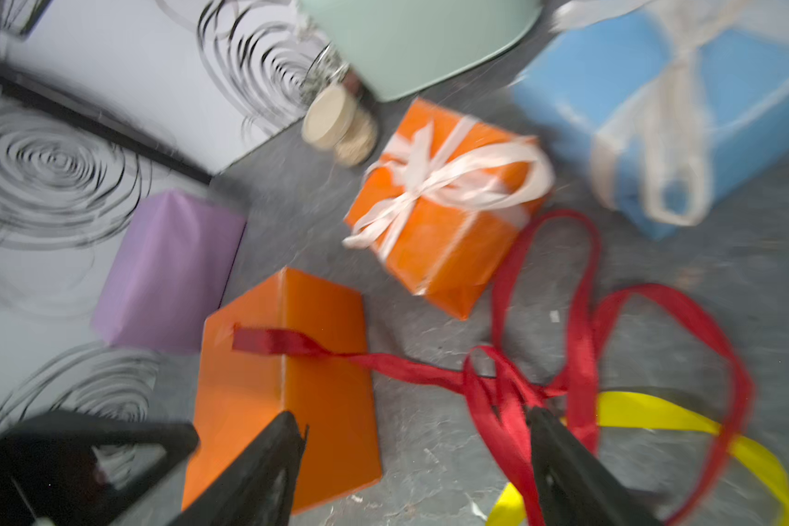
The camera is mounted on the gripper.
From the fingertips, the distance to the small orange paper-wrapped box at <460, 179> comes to one hundred seventy-one millimetres.
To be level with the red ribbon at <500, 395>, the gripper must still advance one hundred ten millimetres.
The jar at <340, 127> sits three hundred eighty-seven millimetres from the camera.
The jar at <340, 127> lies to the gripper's left.
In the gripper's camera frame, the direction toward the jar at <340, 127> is up.
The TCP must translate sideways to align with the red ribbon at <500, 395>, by sixty-nine millimetres right.
